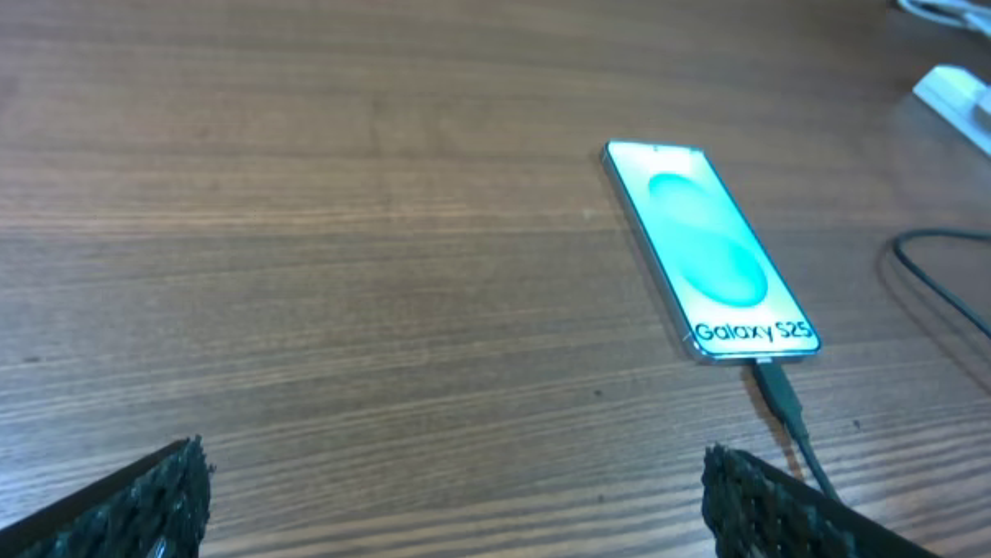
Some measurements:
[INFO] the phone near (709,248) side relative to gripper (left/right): right
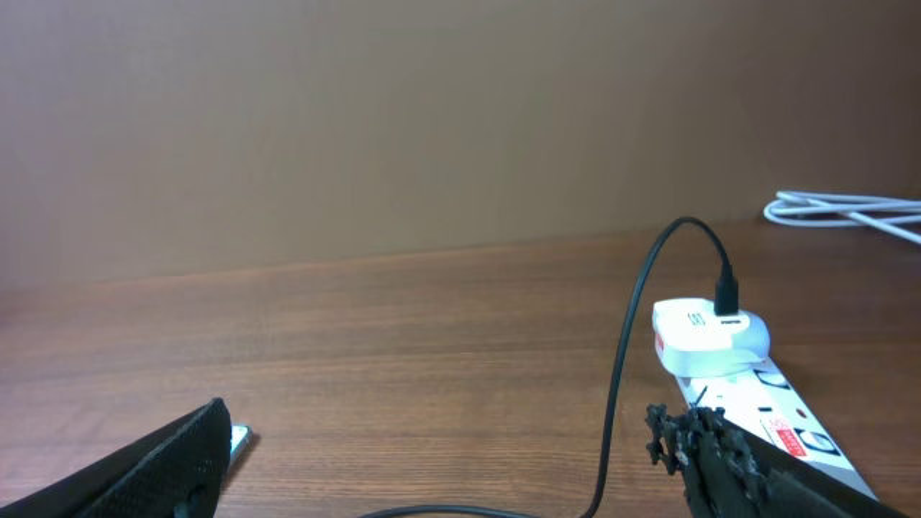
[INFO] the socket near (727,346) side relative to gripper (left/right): right
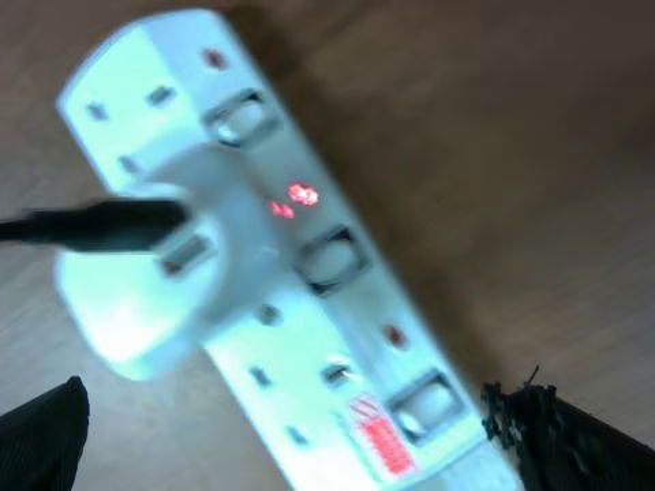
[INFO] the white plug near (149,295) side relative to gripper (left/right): left
